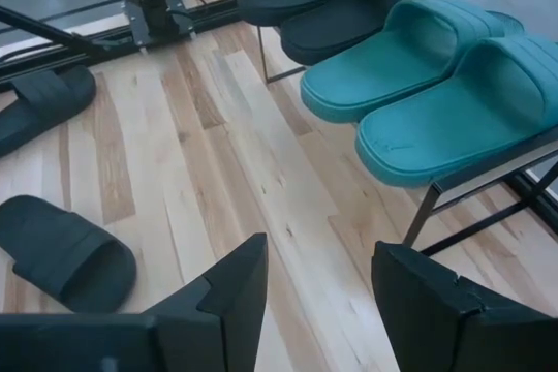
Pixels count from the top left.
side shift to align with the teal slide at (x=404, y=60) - Right 11.3 centimeters.
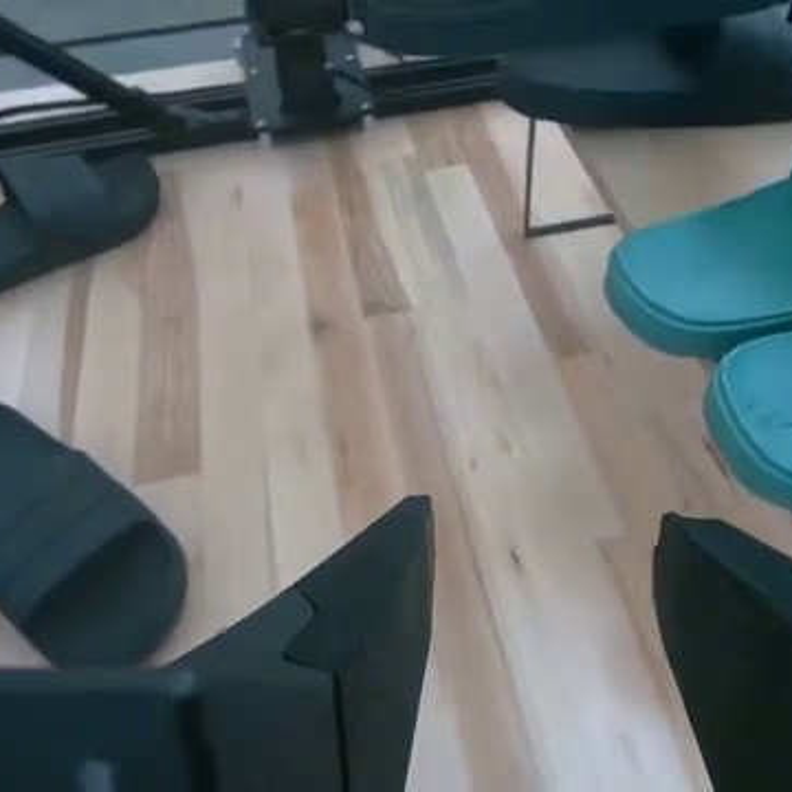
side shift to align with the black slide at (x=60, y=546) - Left 24.3 centimeters.
